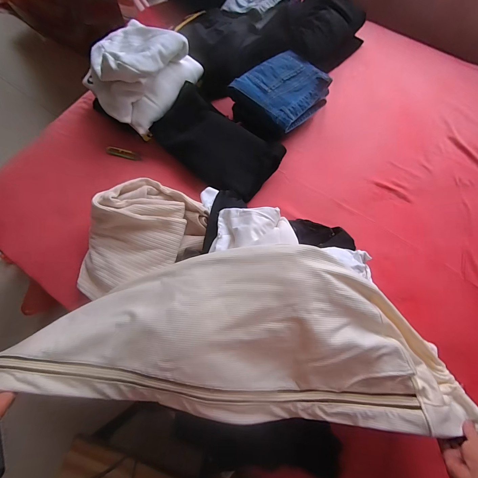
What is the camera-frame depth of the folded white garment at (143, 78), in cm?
75.2
